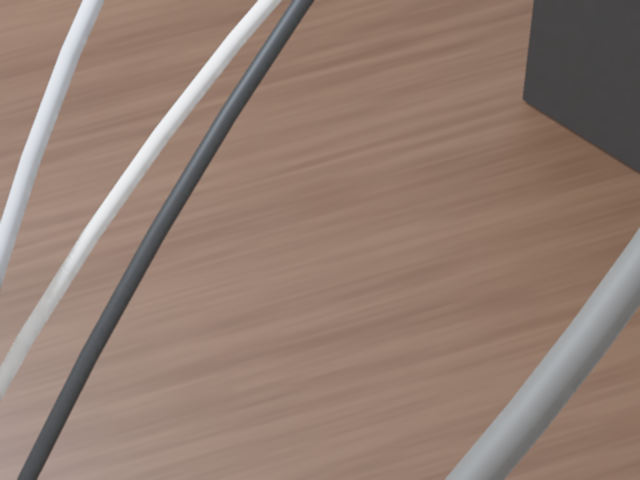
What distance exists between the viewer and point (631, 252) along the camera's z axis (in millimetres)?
609

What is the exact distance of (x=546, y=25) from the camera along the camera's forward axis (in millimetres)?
813

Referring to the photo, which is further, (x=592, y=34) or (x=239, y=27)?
(x=592, y=34)

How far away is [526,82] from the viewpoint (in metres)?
0.85

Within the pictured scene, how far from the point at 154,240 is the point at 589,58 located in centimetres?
33.3

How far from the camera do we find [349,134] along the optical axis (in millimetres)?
850

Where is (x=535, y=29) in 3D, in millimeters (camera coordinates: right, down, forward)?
(75, -73, 819)

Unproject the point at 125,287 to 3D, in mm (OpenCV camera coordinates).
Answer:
(-42, 10, 509)

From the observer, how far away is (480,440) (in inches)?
23.77

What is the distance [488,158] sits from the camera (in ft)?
2.77

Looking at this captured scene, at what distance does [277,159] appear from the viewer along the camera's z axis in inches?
33.23

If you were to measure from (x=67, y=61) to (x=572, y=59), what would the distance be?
0.31 metres

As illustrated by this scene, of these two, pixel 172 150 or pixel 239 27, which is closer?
pixel 239 27

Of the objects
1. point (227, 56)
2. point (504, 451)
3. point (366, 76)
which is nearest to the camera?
point (227, 56)

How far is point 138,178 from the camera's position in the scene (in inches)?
21.88

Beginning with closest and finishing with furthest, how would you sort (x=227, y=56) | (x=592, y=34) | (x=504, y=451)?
(x=227, y=56) < (x=504, y=451) < (x=592, y=34)

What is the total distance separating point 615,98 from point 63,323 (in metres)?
0.20

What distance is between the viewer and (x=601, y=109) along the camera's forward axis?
0.83 meters

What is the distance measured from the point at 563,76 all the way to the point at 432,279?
86 mm

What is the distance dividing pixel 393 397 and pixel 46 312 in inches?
9.90

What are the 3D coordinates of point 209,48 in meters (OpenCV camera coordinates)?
(-0.041, -0.071, 0.871)

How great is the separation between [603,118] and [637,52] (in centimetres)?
4.6
